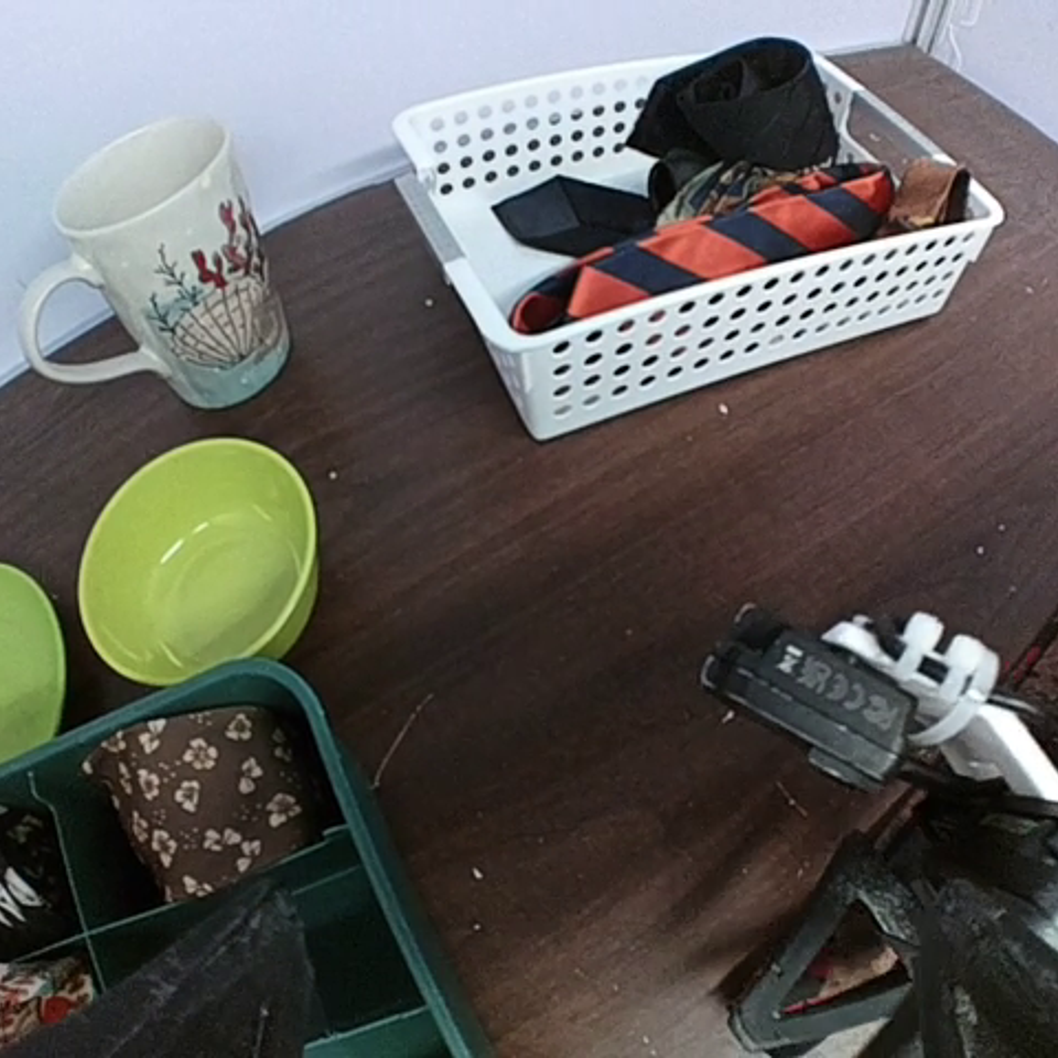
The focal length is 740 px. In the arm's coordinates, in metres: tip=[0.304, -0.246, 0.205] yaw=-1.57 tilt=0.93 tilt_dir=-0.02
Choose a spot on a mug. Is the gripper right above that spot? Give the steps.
Mug: pixel (153, 214)
Spot straight below the gripper: (593, 929)
Error right in the image ≈ -0.190 m
Error up in the image ≈ 0.240 m
Image right, in the arm's axes = (cos(yaw), sin(yaw)) = (cos(-1.57), sin(-1.57)) = (0.001, -1.000)
Image up, in the arm's axes = (-sin(yaw), cos(yaw)) = (1.000, 0.001)
Move = error right · image right + error up · image up = -0.190 · (0.001, -1.000) + 0.240 · (1.000, 0.001) = (0.240, 0.190) m
Target = tip + move = (0.304, -0.246) + (0.240, 0.190) = (0.544, -0.056) m
Length of the move = √(0.240² + 0.190²) = 0.306 m
Lined up (within 0.02 m)? 0.306 ≥ 0.02, so no
